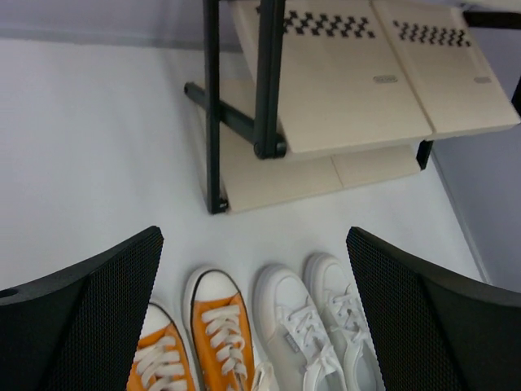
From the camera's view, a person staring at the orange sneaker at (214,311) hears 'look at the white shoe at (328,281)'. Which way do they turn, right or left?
right

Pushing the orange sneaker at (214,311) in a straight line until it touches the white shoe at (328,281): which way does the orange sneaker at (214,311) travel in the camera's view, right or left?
right

